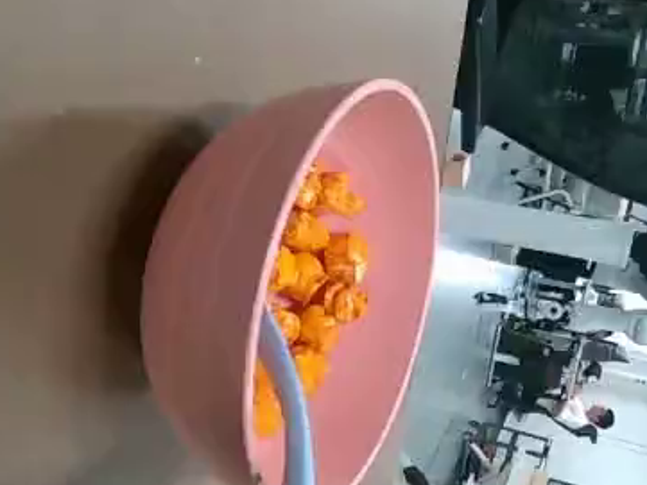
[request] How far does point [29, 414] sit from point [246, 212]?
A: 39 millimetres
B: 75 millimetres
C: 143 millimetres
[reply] B
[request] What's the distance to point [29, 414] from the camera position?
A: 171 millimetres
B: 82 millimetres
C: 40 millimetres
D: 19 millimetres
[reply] A
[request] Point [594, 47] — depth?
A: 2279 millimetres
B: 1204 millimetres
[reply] B
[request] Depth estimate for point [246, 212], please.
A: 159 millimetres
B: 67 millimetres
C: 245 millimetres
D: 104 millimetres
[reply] A
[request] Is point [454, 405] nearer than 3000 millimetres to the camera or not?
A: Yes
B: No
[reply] B
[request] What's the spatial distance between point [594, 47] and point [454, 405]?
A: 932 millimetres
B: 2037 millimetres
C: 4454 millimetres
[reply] C
